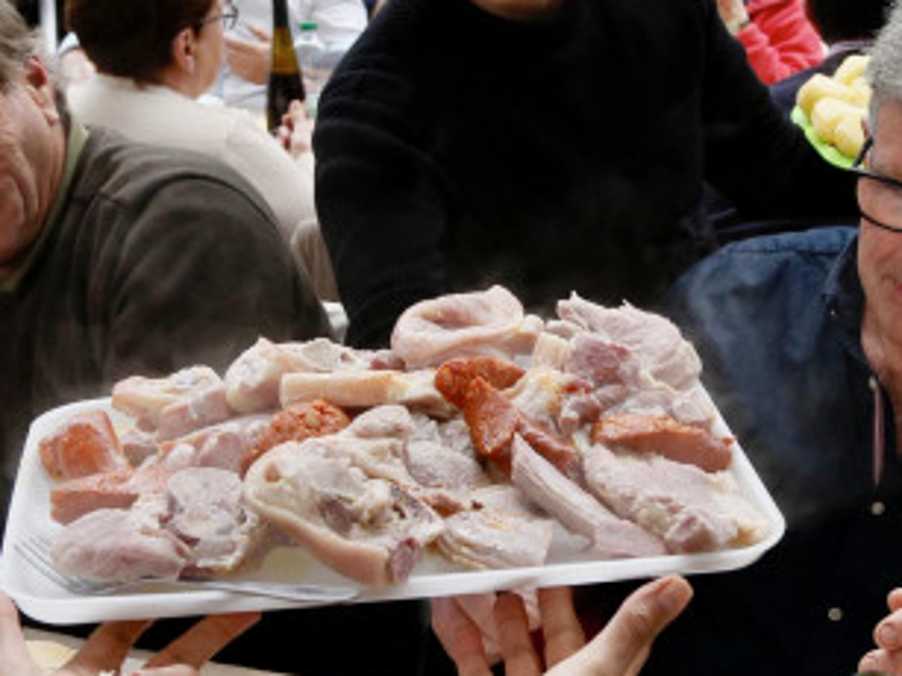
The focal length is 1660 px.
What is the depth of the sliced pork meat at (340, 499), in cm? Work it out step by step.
Edge pixels: (253, 462), (410, 573)
Actual size ≈ 16.5 cm
Size in the image = √((410 − 253)² + (573 − 462)²) = 192 px
Distance = focal length × actual size / size in the image = 1660 × 16.5 / 192 = 142.7 cm
